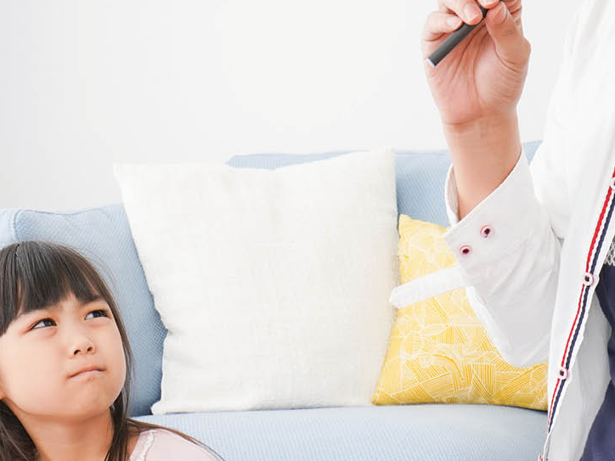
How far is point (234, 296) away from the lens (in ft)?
5.96

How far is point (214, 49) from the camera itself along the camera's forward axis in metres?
2.72

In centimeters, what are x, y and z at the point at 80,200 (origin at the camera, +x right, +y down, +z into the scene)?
(-68, -9, 292)

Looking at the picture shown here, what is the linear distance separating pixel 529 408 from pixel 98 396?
904 millimetres

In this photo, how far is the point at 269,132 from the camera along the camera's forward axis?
2659 millimetres

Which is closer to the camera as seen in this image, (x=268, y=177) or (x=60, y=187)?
(x=268, y=177)

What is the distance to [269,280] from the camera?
183cm

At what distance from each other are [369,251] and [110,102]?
48.8 inches

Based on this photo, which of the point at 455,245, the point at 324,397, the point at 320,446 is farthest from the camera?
the point at 324,397

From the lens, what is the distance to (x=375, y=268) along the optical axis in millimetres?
1910

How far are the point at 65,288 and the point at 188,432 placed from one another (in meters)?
0.41

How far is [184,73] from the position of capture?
2.77 metres

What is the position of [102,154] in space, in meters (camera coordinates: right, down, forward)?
(-0.60, -0.22, 2.88)

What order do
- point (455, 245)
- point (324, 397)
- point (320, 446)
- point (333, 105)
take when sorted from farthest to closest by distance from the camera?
point (333, 105) → point (324, 397) → point (320, 446) → point (455, 245)

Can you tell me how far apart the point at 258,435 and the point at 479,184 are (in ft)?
2.26

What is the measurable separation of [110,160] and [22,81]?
0.39 m

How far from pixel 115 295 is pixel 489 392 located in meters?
0.71

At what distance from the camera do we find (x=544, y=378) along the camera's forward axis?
1744mm

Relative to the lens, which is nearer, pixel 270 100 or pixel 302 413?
pixel 302 413

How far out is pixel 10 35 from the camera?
2.99 meters

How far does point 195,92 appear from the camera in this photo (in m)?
2.75

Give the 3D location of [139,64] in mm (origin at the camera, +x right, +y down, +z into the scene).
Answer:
(-481, -475, 2822)

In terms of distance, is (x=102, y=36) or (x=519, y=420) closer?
(x=519, y=420)
